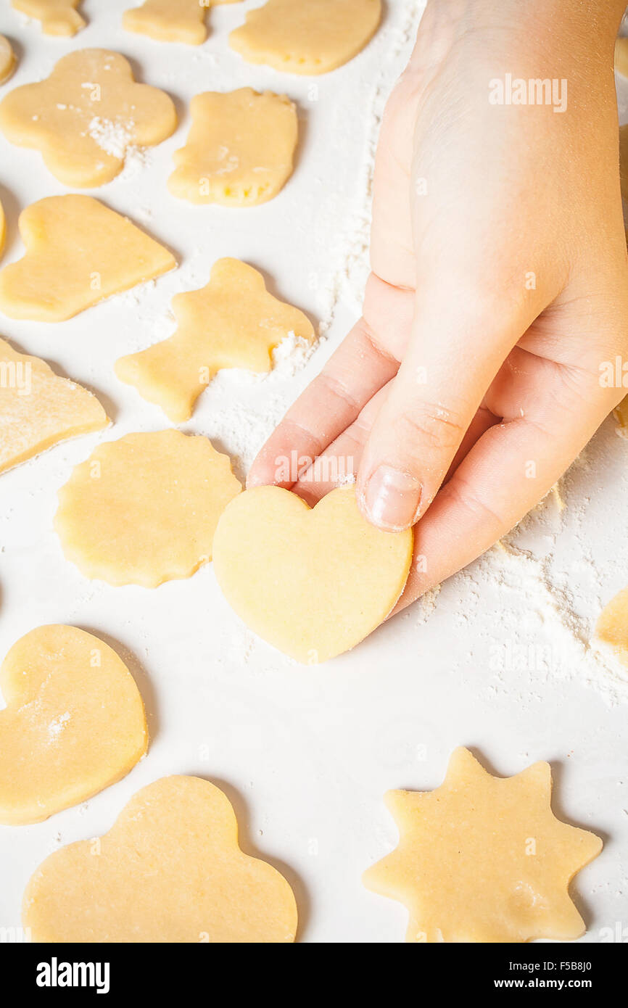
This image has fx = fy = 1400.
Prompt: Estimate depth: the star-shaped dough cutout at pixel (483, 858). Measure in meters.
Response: 0.329 m.

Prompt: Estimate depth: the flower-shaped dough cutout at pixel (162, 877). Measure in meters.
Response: 0.328 m.

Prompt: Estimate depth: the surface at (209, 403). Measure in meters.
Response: 0.403 m.

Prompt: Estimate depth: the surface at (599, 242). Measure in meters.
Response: 0.343 m.

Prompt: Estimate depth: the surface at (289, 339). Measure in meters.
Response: 0.408 m.

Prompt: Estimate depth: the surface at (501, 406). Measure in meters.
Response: 0.374 m.

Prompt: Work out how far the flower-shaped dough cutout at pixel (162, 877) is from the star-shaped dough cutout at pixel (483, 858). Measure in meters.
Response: 0.076 m.

